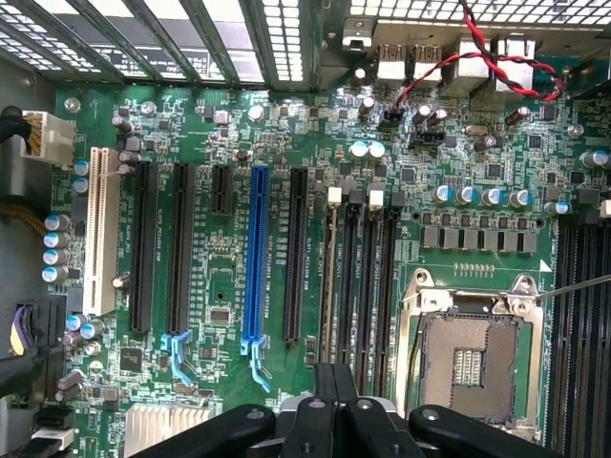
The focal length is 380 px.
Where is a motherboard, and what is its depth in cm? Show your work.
Location: (253, 238)
Edges: (45, 271), (554, 273)
Size in the image = √((554 − 45)² + (273 − 271)²) = 509 px
Real size ≈ 27.3 cm
Distance from the camera = focal length × real size ÷ size in the image = 380 × 27.3 ÷ 509 = 20.4 cm
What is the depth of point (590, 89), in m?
0.19
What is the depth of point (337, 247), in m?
0.20
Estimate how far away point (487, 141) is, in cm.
19.1
